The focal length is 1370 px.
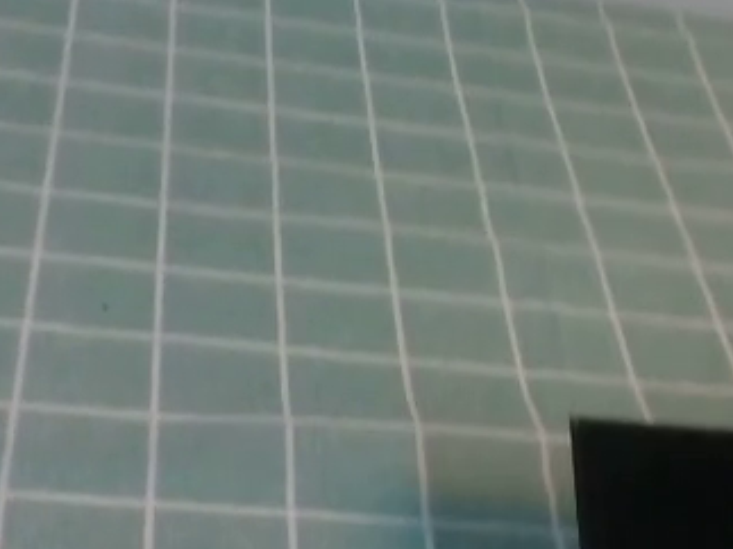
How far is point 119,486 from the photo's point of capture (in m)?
0.46

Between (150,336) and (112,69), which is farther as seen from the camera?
(112,69)

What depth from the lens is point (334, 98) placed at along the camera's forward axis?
2.164ft

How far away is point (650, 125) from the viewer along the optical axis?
0.70 metres

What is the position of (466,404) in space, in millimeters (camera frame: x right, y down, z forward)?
(38, 50, 524)

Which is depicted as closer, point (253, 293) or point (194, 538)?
point (194, 538)

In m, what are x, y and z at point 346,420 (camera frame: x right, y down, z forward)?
(-0.008, 0.054, 0.505)

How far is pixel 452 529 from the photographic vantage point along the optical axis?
0.48 metres

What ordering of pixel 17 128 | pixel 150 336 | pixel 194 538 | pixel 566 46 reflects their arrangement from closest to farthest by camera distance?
pixel 194 538 < pixel 150 336 < pixel 17 128 < pixel 566 46

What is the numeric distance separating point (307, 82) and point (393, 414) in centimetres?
21.4

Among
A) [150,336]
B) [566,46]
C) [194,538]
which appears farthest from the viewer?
[566,46]

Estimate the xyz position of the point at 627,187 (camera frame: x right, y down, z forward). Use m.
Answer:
(0.123, -0.041, 0.653)

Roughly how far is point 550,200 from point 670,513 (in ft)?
0.75

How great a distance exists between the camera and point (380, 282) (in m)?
0.57

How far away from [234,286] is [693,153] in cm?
26.3

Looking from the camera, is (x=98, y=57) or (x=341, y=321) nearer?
(x=341, y=321)

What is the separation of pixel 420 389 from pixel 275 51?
0.23 meters

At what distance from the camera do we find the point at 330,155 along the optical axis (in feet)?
2.05

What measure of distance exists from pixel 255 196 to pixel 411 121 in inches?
4.09

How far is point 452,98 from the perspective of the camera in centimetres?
68.0

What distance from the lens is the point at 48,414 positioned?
480 millimetres

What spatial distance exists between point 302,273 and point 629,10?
12.50 inches

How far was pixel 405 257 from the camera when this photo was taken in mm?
582
